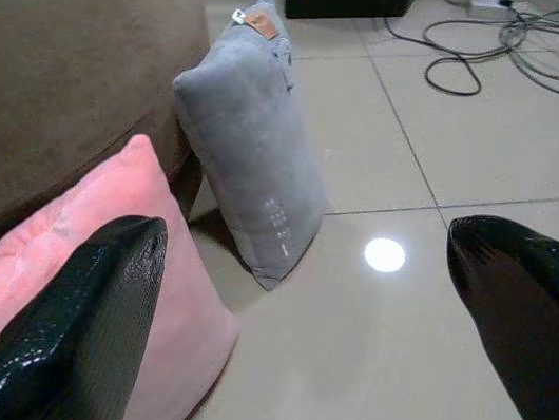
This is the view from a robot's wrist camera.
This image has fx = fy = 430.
[request] From where the camera stands, is the pink pillow @ <187, 325> or the surface at <252, 338> closer?
[reply] The pink pillow @ <187, 325>
[request] From where the camera stands, is the surface at <523, 24> or the surface at <458, 130> closer?
[reply] The surface at <458, 130>
[request] From where the camera stands, is the surface at <250, 197> or the surface at <117, 139> closer?
[reply] The surface at <117, 139>
[request] From where the camera stands, is the surface at <484, 61> or the surface at <284, 194> closer?
[reply] The surface at <284, 194>
[request] Measure the straight-line distance from the surface at <458, 130> to the pink pillow @ <187, 325>. Answer in mm. No need to be exact.
[reply] 785mm
[request] What's the straight distance from the surface at <523, 24> over to the surface at <252, 338> in mm? No need to be exact.
[reply] 1260mm
